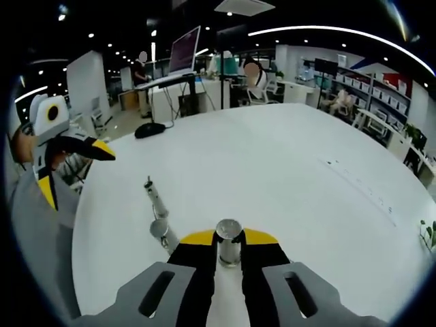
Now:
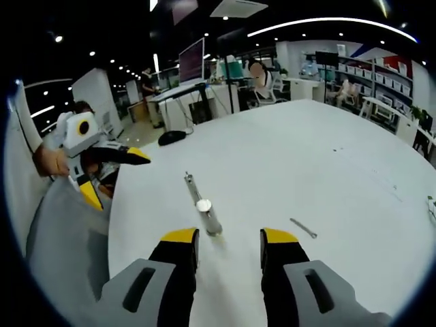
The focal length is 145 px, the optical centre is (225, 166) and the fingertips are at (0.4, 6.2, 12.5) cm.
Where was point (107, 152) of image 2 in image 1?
[74, 143]
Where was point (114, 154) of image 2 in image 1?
[79, 146]
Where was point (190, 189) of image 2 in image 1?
[150, 197]
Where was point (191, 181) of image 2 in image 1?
[150, 190]
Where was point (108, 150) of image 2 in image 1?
[75, 141]
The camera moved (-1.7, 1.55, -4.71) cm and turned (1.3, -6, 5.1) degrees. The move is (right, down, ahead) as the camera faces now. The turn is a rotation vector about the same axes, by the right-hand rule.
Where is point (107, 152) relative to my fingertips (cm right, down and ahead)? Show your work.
Same point in image 1: (74, 143)
Lens distortion: too large to triangulate
Depth by eye ≈ 20.0 cm
Right of the camera ≈ -21.5 cm
Down from the camera ≈ -2.5 cm
Offset = (right, down, depth) − fingertips = (-21.5, -2.5, 20.0) − (0.4, 6.2, 12.5) = (-21.9, -8.7, 7.5) cm
Between the fingers? no
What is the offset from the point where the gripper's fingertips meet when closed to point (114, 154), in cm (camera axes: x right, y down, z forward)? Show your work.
Same point in image 1: (79, 146)
Lens distortion: too large to triangulate
Depth by eye ≈ 20.4 cm
Right of the camera ≈ -20.0 cm
Down from the camera ≈ -2.2 cm
Offset = (right, down, depth) − fingertips = (-20.0, -2.2, 20.4) − (0.4, 6.2, 12.5) = (-20.4, -8.4, 7.9) cm
Between the fingers? no
